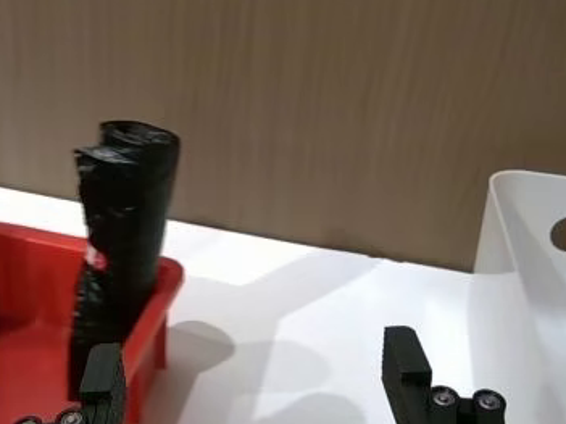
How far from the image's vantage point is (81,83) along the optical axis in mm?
532

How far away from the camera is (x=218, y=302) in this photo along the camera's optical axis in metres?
0.488

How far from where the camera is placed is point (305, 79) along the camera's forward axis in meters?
0.498

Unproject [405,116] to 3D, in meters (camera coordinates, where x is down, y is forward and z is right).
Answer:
(-0.075, 0.499, 0.095)

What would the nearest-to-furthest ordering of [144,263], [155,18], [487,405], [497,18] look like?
1. [487,405]
2. [144,263]
3. [497,18]
4. [155,18]

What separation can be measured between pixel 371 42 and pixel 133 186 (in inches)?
9.20

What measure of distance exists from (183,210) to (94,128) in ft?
0.357

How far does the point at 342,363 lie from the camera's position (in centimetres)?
43.9

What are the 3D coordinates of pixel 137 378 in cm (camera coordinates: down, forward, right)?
(9.2, 35.7, -8.1)

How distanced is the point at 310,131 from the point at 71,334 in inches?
9.86

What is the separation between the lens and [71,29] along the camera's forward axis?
1.673 ft

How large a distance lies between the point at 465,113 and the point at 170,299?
0.268 metres

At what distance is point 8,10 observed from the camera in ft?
1.677

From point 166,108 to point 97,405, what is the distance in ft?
1.349

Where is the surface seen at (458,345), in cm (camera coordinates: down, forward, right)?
(9.2, 46.2, 12.2)

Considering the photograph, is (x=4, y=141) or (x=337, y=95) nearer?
(x=337, y=95)

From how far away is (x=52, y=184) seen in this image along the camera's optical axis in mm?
589

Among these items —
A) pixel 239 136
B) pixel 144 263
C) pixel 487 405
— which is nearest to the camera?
pixel 487 405

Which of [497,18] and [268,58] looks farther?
[268,58]

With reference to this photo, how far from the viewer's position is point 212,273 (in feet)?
1.707

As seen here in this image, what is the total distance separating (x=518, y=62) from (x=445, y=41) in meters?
0.054

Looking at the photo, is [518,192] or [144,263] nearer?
[144,263]

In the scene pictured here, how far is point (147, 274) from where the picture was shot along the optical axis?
0.362m
